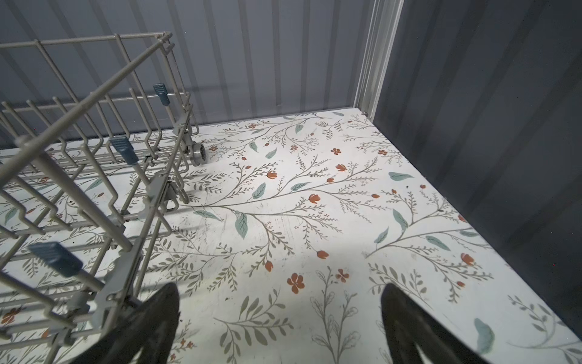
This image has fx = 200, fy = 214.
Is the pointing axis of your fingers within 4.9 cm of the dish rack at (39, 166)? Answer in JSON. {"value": false}
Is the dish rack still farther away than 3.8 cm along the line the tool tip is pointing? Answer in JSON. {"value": false}
